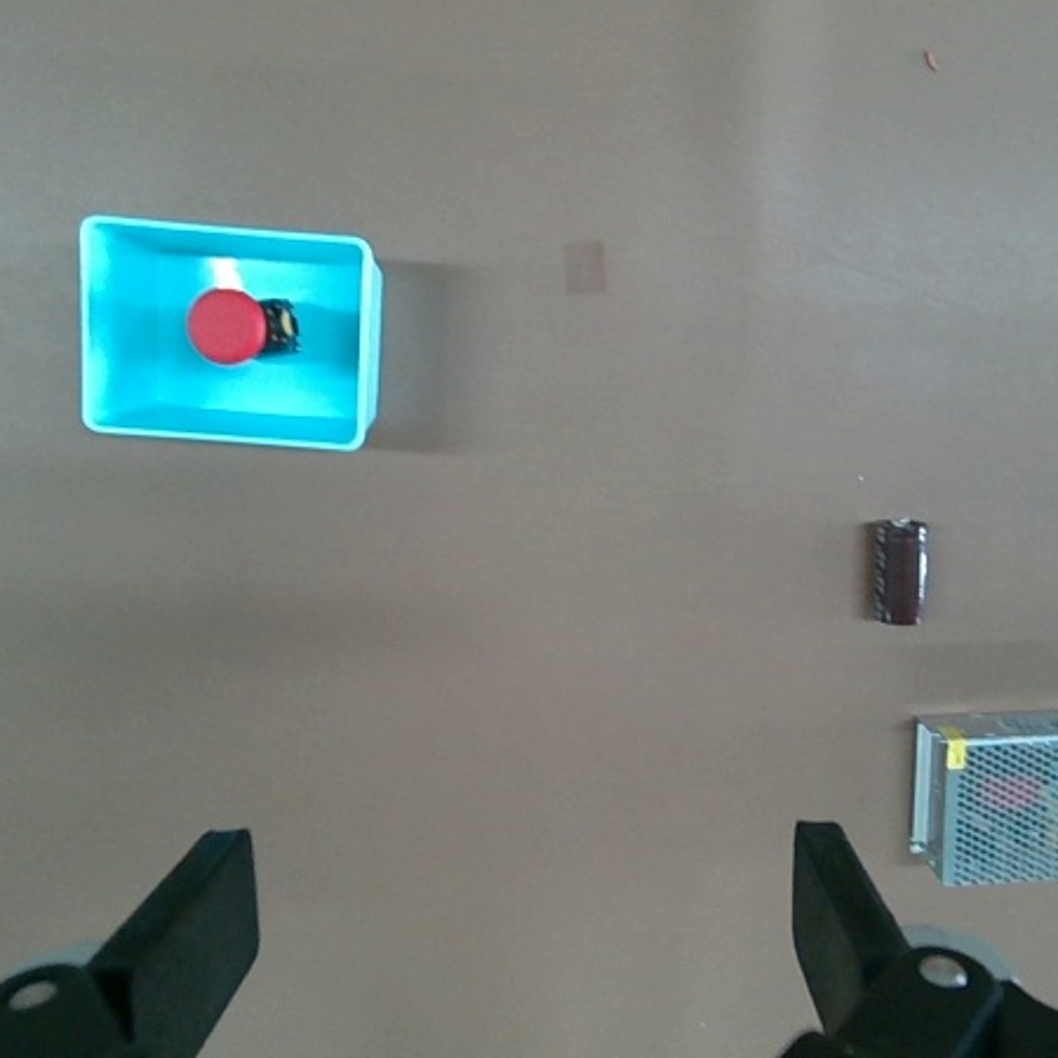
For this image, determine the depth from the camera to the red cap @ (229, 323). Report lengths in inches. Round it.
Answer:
around 18in
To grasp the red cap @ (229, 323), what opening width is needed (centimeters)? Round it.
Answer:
around 4cm
